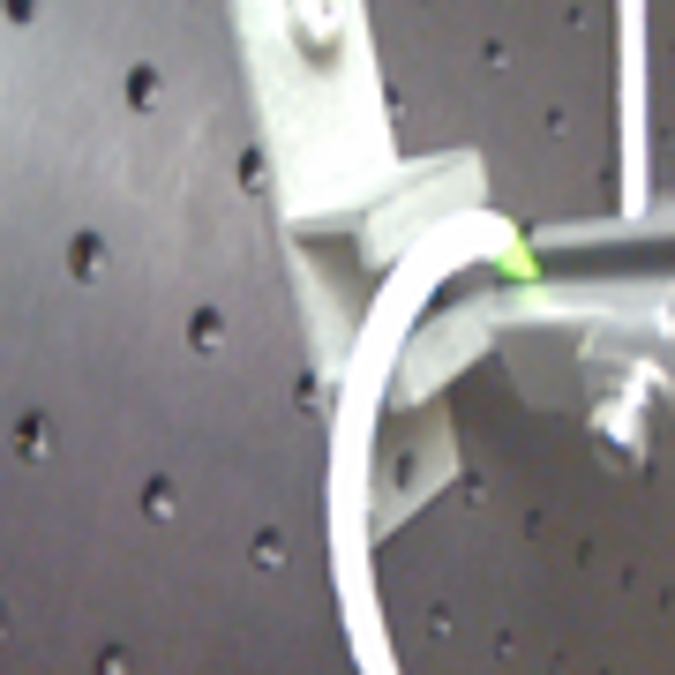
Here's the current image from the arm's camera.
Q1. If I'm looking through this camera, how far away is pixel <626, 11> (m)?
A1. About 0.207 meters from the camera.

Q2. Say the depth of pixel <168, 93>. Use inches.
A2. It's about 5.3 inches away.

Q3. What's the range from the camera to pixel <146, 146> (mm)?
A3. Somewhere near 134 millimeters.

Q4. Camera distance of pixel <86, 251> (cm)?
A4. Depth: 13.9 centimeters.

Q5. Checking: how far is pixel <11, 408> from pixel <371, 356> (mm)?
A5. Roughly 59 millimeters.

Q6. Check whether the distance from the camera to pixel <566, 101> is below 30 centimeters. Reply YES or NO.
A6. YES

